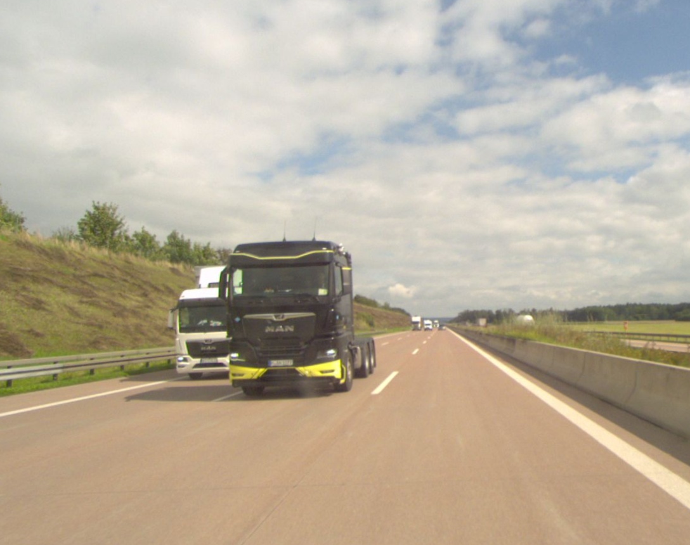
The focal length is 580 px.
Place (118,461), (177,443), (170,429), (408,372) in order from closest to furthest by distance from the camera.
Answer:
(118,461)
(177,443)
(170,429)
(408,372)

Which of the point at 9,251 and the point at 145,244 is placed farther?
the point at 145,244

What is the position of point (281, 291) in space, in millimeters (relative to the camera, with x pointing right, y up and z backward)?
(-1407, -533, -15101)

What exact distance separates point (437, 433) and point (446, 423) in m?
0.93

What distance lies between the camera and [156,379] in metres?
21.9

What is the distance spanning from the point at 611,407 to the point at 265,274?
29.2 feet

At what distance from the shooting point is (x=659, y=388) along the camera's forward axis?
24.9 ft

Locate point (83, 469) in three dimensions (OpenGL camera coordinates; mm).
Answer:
(-3158, -2508, -7728)

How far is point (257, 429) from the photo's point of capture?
9.85 m

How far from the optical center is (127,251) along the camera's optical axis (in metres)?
62.2

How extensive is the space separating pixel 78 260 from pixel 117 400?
3071 cm

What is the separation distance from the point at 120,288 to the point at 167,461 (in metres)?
37.6

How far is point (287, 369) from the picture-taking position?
41.9ft

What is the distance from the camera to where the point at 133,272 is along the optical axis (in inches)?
1967

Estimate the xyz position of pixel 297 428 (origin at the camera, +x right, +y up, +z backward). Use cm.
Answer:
(-71, -263, -979)

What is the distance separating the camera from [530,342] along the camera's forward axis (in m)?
20.5

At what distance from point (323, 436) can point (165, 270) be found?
52.0 meters

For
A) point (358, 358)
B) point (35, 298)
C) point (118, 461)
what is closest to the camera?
point (118, 461)

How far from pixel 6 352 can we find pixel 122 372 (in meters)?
4.65

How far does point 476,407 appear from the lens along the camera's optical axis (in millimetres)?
10584

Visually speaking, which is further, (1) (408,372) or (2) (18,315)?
(2) (18,315)

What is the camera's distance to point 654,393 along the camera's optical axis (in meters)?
7.75

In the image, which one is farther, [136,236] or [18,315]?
[136,236]
